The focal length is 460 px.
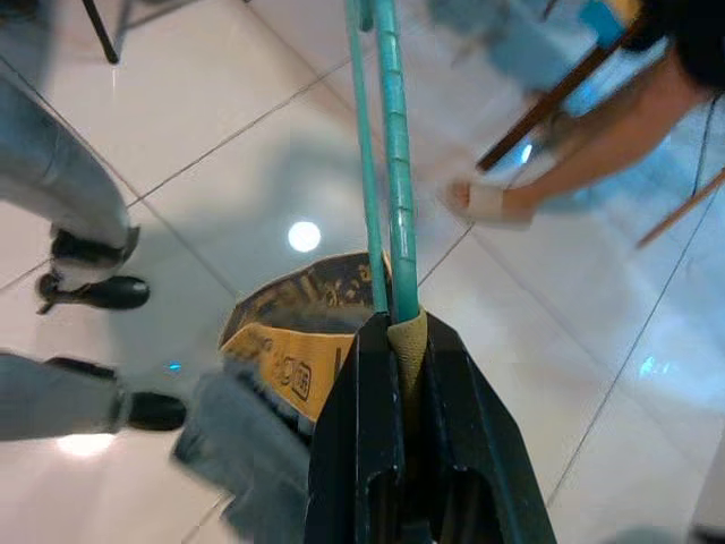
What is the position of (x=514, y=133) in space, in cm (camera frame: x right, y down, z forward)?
(34.0, -29.7, 100.6)

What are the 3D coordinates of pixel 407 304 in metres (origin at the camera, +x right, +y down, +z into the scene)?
(0.009, 0.007, 0.086)

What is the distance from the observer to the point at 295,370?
149mm

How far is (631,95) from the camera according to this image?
2.973ft

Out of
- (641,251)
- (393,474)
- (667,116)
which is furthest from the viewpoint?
(641,251)

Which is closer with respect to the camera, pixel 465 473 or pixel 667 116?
pixel 465 473

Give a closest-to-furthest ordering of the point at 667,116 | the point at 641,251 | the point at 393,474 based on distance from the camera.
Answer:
1. the point at 393,474
2. the point at 667,116
3. the point at 641,251

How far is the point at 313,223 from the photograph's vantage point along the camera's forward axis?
3.258 ft

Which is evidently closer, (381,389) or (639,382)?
(381,389)

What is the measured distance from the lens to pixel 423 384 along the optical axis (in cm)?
8.0

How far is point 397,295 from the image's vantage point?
3.43 inches

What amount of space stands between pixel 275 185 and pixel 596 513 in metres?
0.95

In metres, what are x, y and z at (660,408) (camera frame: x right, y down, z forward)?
(0.691, 0.322, 1.050)

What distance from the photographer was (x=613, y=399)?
40.52 inches

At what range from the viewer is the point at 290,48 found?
1120 mm

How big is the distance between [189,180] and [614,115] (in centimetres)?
88.4

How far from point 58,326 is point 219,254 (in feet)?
0.98

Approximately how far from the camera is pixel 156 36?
102.0 cm

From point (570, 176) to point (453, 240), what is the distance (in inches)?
11.22

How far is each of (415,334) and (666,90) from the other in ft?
3.33

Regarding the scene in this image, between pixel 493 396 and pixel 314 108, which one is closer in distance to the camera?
pixel 493 396

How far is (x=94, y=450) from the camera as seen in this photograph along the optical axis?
75.5 centimetres

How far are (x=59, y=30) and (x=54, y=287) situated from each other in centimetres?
56.8
